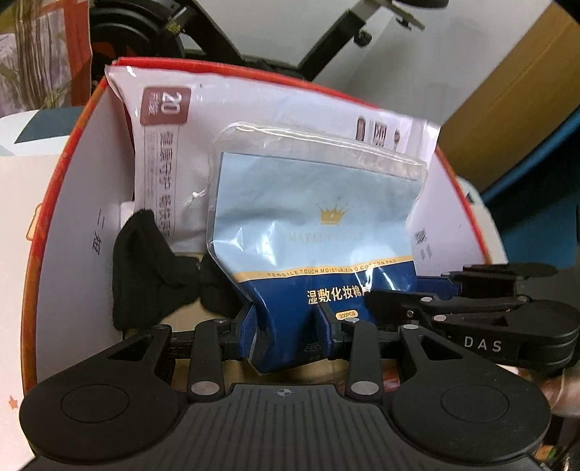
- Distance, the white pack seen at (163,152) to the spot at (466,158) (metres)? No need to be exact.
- 0.74 metres
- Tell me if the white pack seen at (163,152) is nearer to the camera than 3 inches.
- no
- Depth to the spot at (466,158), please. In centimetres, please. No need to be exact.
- 59 centimetres
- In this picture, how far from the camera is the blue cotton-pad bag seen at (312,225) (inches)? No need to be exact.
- 7 inches
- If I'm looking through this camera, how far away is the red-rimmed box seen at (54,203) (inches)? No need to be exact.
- 3 inches
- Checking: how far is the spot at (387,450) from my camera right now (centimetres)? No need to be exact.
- 4 centimetres
